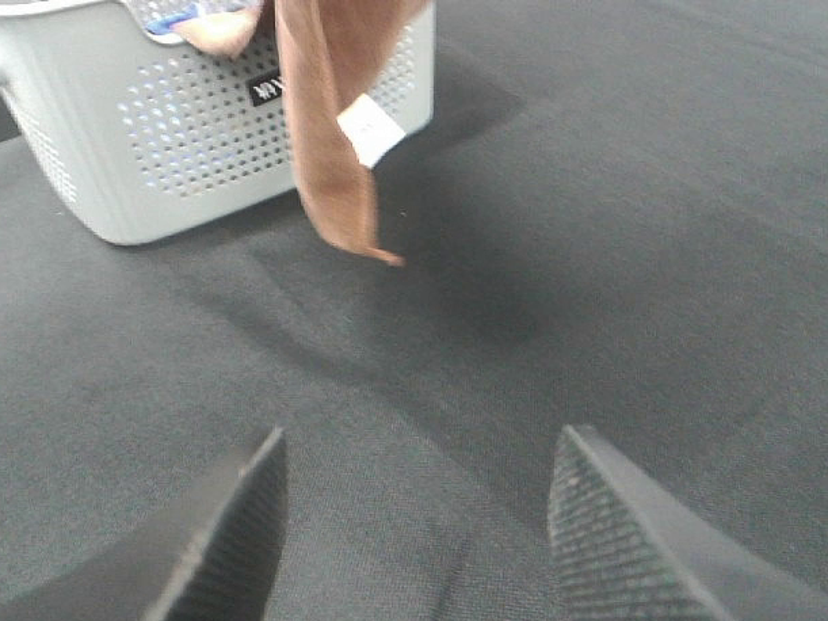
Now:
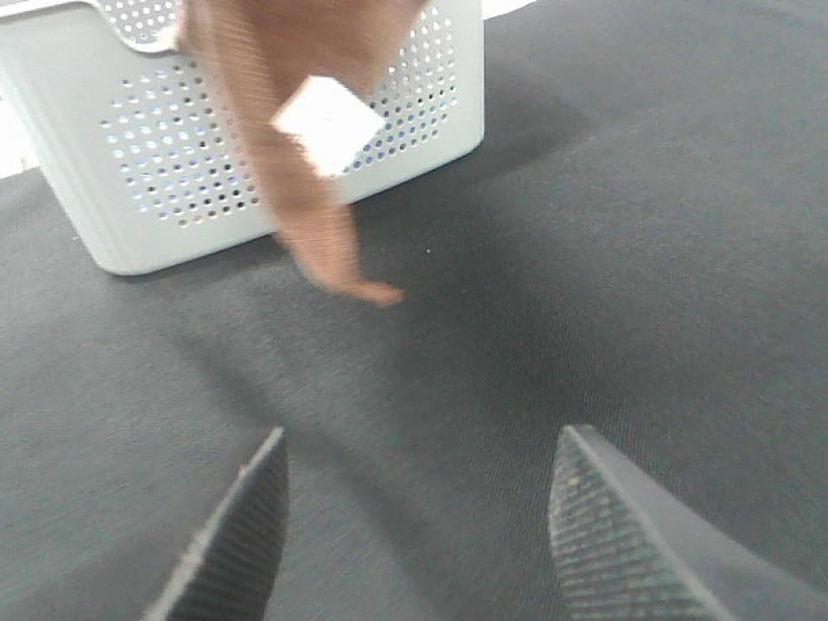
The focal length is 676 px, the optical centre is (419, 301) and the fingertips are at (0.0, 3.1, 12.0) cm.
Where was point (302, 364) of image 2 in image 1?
[316, 310]
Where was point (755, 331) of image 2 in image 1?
[668, 264]
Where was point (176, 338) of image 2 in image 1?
[194, 296]
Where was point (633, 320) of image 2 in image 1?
[577, 261]
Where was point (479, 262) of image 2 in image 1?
[448, 222]
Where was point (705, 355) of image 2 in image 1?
[634, 283]
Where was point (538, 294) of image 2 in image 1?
[502, 247]
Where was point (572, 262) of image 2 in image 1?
[524, 219]
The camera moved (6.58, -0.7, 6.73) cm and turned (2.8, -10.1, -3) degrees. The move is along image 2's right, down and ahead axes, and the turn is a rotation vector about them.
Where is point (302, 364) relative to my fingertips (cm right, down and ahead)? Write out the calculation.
Same point in image 1: (316, 310)
Lens distortion: small
With the camera's turn undone = (316, 310) rotated by (-2.8, 10.1, 3) degrees = (435, 341)
Disparity in x = 435 - 302 = 133 px
Pixels from centre = 435 - 419 = 16 px
Depth = (focal length * move right - pixels from centre * move ahead) / disparity = (676 * 6.58 - 16 * 6.73) / 133 = (4448.08 - 107.68) / 133 = 4340.4 / 133 = 32.6 cm
Right of the camera = (x - centre x) * depth / focal length = (302 - 419) * 32.6 / 676 = -5.6 cm
Down from the camera = (y - centre y) * depth / focal length = (364 - 301) * 32.6 / 676 = 3.0 cm
Offset = (right, down, depth) - fingertips = (-5.6, 3.0, 32.6) - (0.0, 3.1, 12.0) = (-5.6, -0.1, 20.6) cm
If I closed now, would that point be between the fingertips? no
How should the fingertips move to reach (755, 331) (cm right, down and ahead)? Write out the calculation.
Same point in image 1: (668, 264)
Lens distortion: small
With the camera's turn undone = (668, 264) rotated by (-2.8, 10.1, 3) degrees = (815, 313)
Disparity in x = 815 - 755 = 60 px
Pixels from centre = 815 - 419 = 396 px
Depth = (focal length * move right - pixels from centre * move ahead) / disparity = (676 * 6.58 - 396 * 6.73) / 60 = (4448.08 - 2665.08) / 60 = 1783 / 60 = 29.7 cm
Right of the camera ~ 14.6 cm
Down from the camera ~ 1.3 cm
Offset = (right, down, depth) - fingertips = (14.6, 1.3, 29.7) - (0.0, 3.1, 12.0) = (14.6, -1.8, 17.7) cm
If I closed now, would that point be between the fingertips? no
